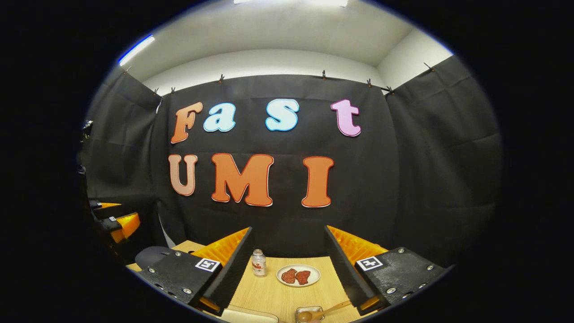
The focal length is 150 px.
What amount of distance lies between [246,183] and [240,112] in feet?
1.53

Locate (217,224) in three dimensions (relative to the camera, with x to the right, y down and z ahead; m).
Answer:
(-0.426, 0.411, 0.719)

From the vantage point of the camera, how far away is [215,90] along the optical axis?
0.77 metres

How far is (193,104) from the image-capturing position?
29.78 inches

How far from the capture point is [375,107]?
770mm

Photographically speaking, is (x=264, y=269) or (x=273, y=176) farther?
(x=273, y=176)

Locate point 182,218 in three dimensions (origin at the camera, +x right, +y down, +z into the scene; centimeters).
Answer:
(-74.0, 43.1, 73.1)

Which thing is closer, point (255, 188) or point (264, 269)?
point (264, 269)

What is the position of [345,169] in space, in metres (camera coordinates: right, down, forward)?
(0.310, 0.032, 0.727)

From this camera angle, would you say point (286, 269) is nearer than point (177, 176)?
Yes

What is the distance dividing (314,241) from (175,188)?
95.4 centimetres

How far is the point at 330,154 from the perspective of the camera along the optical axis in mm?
737

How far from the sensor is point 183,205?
0.74 metres

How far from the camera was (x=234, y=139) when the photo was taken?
749 millimetres

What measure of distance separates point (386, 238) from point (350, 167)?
0.64 meters

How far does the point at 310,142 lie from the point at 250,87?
56.2 cm

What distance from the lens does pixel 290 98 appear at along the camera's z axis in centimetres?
76.4

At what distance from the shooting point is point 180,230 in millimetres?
700

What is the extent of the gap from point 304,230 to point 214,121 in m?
0.89

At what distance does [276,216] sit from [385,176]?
692mm

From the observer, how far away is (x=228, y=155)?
740 mm
